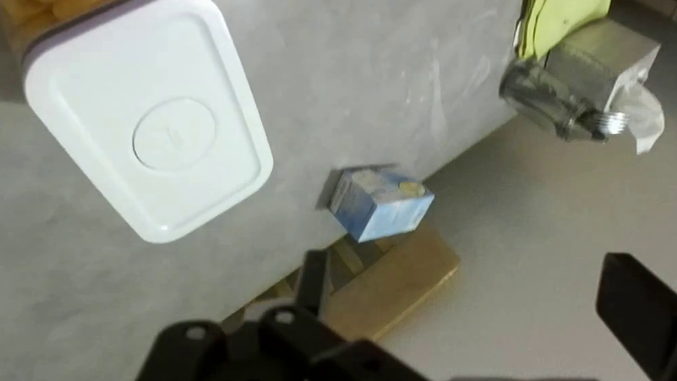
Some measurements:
1. So is point x=617, y=317 further from the camera than 6 centimetres, would you say? Reply YES or NO.
YES.
2. hey which is further back, point x=541, y=260 or point x=268, y=25
Point x=541, y=260.
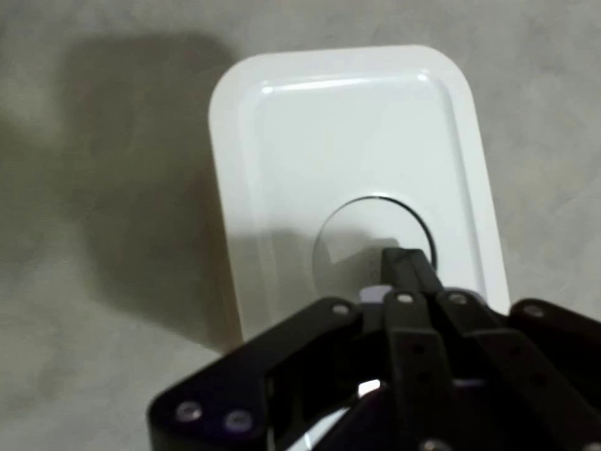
3. So is point x=52, y=93 further from the camera than 20 centimetres, would you say? Reply YES or NO.
YES.
4. hey which is further back, point x=582, y=46 or point x=168, y=93
Point x=582, y=46.
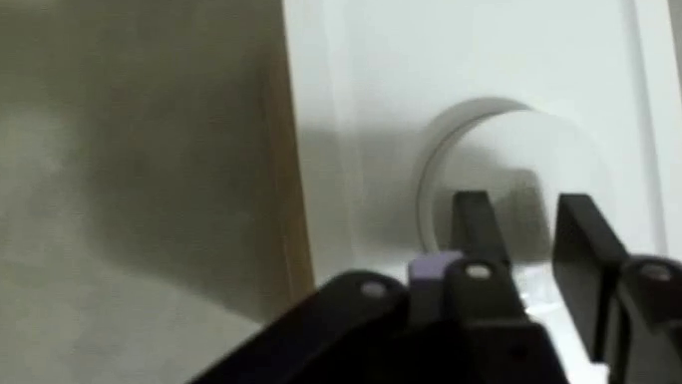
5. So is point x=347, y=275 further from the camera than 6.8 centimetres, would you say? Reply YES or NO.
YES.
6. hey which is further back, point x=489, y=286 or point x=140, y=157
Point x=140, y=157.
